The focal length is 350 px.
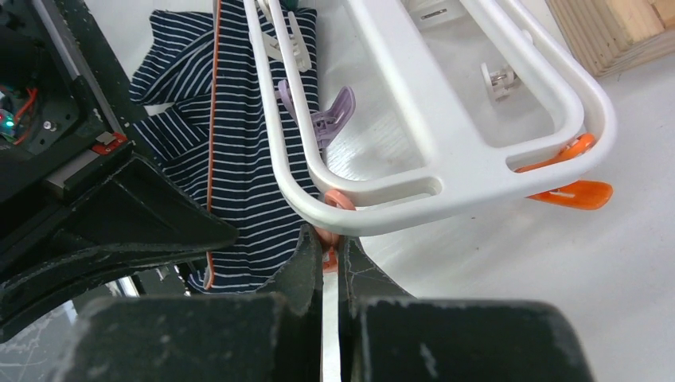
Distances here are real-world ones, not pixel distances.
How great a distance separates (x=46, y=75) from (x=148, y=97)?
0.465 feet

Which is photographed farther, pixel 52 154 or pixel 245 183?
pixel 245 183

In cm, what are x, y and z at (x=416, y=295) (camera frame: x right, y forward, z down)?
(5.6, 23.9, 7.2)

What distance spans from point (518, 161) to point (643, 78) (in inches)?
6.43

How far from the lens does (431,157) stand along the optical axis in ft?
0.410

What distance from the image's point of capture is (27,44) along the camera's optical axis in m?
0.350

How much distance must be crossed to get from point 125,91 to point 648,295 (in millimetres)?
448

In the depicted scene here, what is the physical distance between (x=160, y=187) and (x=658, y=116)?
0.310 meters

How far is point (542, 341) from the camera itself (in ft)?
0.103

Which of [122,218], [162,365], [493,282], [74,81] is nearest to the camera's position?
[162,365]

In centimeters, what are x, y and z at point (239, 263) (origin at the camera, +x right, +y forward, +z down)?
(-7.4, 26.5, 5.4)

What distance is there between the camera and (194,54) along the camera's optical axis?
0.990ft

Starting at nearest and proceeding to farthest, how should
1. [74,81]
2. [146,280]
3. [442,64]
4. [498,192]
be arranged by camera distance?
[498,192]
[442,64]
[146,280]
[74,81]

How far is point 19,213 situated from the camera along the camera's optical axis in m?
0.156

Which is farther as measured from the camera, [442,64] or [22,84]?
[22,84]

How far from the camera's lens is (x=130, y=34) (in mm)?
347

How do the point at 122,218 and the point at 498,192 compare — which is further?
the point at 122,218

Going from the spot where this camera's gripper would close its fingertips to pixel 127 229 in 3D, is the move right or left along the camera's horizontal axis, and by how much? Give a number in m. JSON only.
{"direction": "left", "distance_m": 0.113}

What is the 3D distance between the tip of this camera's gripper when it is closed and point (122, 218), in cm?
12.4

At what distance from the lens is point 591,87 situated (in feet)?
0.436

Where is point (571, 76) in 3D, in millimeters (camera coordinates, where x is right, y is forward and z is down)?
(97, 141, -48)

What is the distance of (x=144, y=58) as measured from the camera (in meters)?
0.337

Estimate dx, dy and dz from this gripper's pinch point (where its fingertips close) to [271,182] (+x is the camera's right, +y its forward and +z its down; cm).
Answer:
(-5.0, 12.5, -2.4)

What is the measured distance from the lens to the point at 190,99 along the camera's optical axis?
1.012 feet

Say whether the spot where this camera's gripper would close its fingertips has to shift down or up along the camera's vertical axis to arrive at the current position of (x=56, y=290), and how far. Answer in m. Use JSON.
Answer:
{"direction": "down", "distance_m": 0.030}

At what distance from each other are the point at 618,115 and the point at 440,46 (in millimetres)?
123

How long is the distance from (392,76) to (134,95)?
27.9cm
